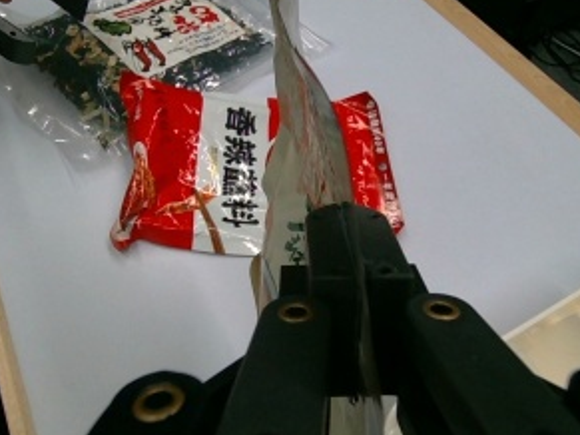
1. Can you tell how far the spot at pixel (427, 42) is from the camera?
18.7 in
2. Can you tell how far the spot at pixel (353, 2) is from the camera?
19.7 in
3. Can you tell how far the spot at pixel (527, 232) is from the camera?
13.8 in
4. Can you tell how far the spot at pixel (174, 264) is from the camera?
11.9 in
5. Can you tell how far the spot at pixel (32, 362) is from the camera?
10.3 in
